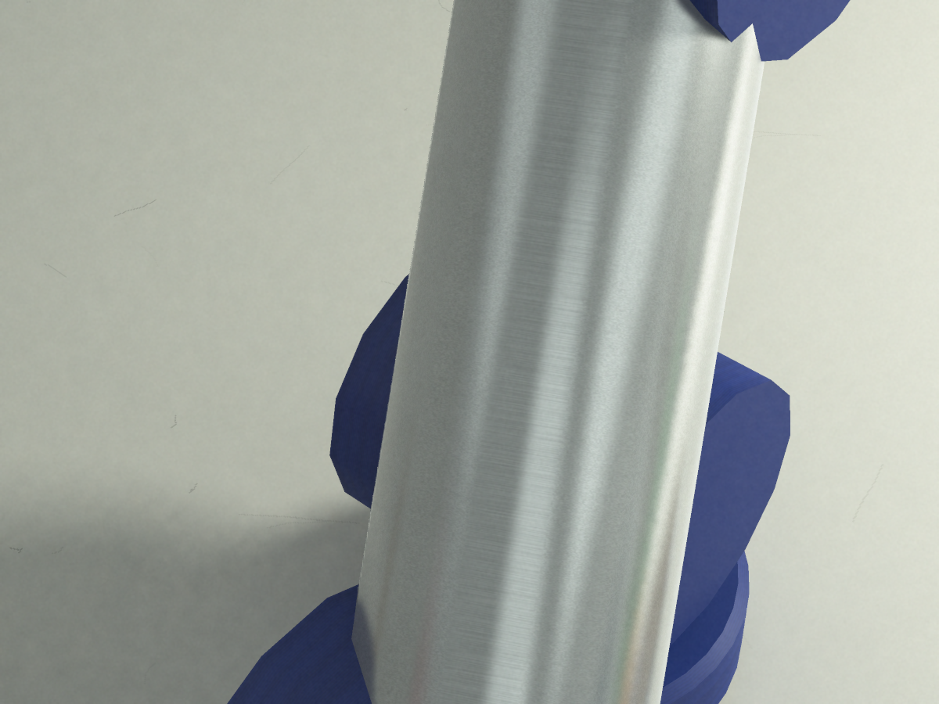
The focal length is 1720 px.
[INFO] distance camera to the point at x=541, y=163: 37.1 cm
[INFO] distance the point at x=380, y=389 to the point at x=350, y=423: 1.6 cm
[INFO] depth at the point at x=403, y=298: 51.7 cm
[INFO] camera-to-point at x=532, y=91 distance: 37.2 cm
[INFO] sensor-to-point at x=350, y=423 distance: 52.0 cm
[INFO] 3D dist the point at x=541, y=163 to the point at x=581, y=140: 1.0 cm
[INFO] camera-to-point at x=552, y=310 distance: 37.0 cm
